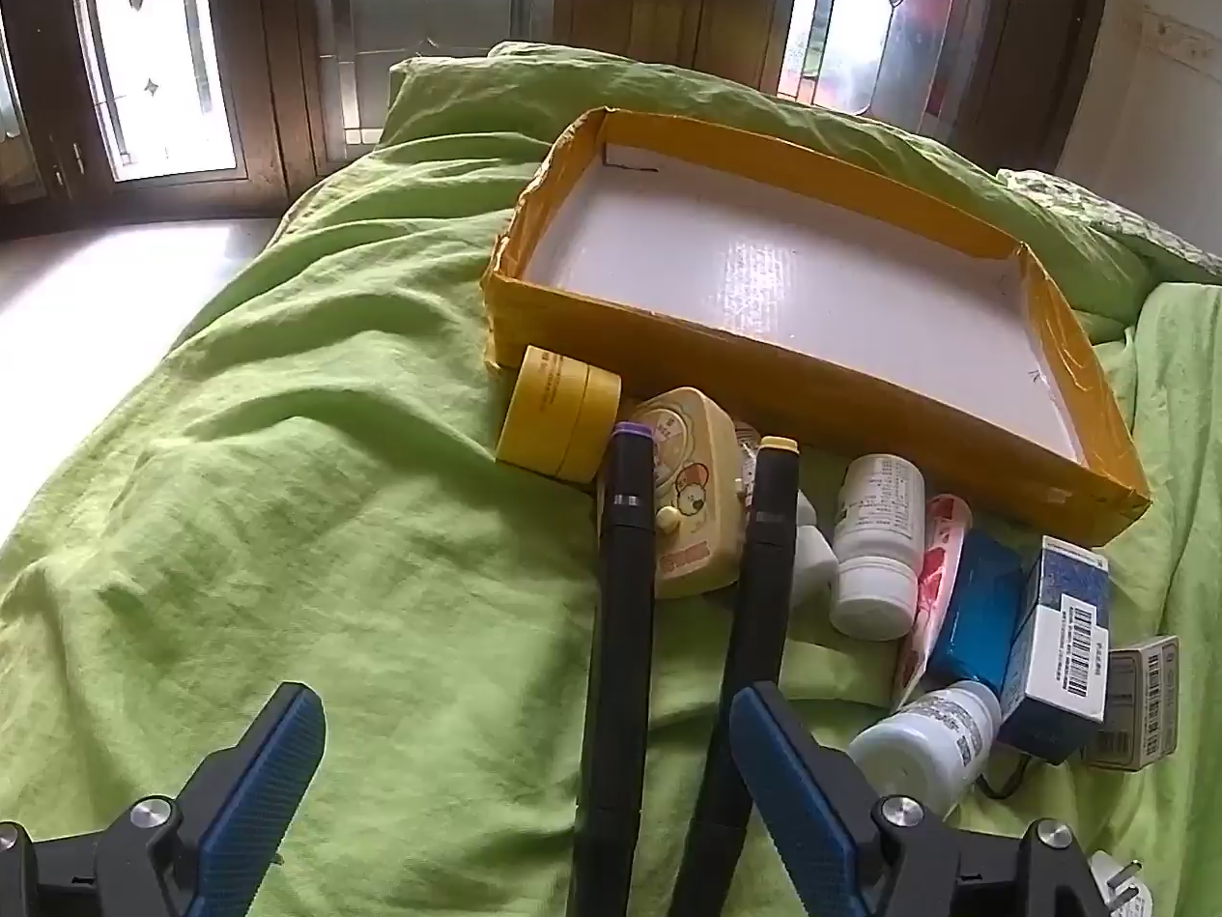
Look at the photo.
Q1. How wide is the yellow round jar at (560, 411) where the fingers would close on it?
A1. 3.2 cm

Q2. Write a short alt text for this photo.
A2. Gripper over assorted items and an open box on a green bedsheet

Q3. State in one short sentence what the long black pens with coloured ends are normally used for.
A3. They are normally used for drawing, colouring or writing.

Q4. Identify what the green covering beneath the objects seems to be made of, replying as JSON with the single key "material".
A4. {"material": "fabric"}

